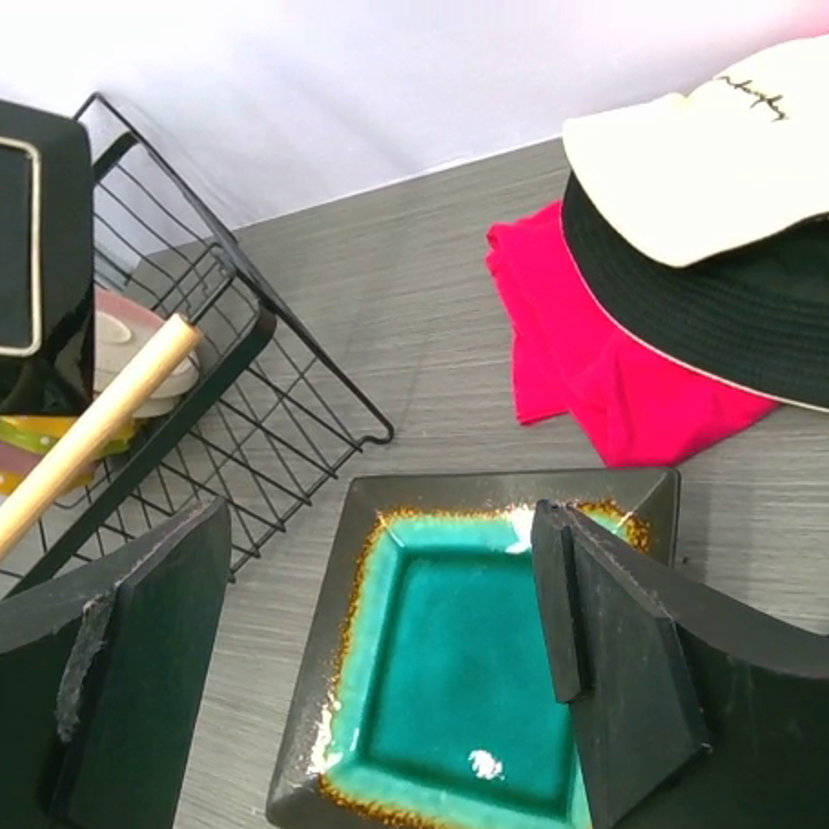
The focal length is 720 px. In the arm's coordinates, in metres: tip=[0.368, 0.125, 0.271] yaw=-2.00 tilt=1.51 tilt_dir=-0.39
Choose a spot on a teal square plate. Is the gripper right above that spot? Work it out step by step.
Teal square plate: pixel (430, 757)
Where the gripper would land: (691, 750)
Offset right in the image: about -0.123 m
Offset up in the image: about 0.006 m
Image right, in the arm's axes = (cos(yaw), sin(yaw)) = (cos(-2.00), sin(-2.00)) = (-0.416, -0.909)
Image up, in the arm's axes = (-sin(yaw), cos(yaw)) = (0.909, -0.416)
Move = offset right * image right + offset up * image up = -0.123 * (-0.416, -0.909) + 0.006 * (0.909, -0.416) = (0.057, 0.109) m
Goal = tip + move = (0.368, 0.125) + (0.057, 0.109) = (0.425, 0.234) m
Distance to move = sqrt(0.057^2 + 0.109^2) = 0.123 m
Lined up (within 0.02 m)? 0.123 >= 0.02, so no
